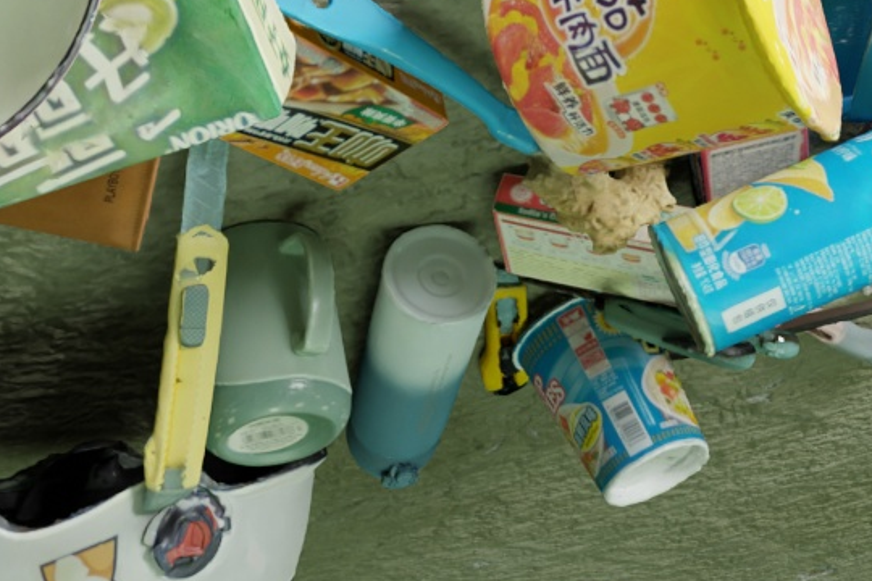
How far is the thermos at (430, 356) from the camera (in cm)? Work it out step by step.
Opposite edges: (463, 230), (383, 487)
Real size across the line of sight ≈ 16.0 cm
Size in pixels = √((463 - 383)² + (487 - 230)²) = 269 px
Focal length ≈ 1480 px
Distance = focal length × real size / size in pixels = 1480 × 16.0 / 269 = 88.0 cm
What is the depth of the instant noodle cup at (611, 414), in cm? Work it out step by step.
Opposite edges: (555, 307), (673, 487)
Real size across the line of sight ≈ 13.3 cm
Size in pixels = √((673 - 555)² + (487 - 307)²) = 215 px
Distance = focal length × real size / size in pixels = 1480 × 13.3 / 215 = 91.6 cm
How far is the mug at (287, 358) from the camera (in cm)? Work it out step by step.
Opposite edges: (296, 223), (275, 466)
Real size across the line of sight ≈ 12.7 cm
Size in pixels = √((296 - 275)² + (466 - 223)²) = 244 px
Distance = focal length × real size / size in pixels = 1480 × 12.7 / 244 = 77.0 cm
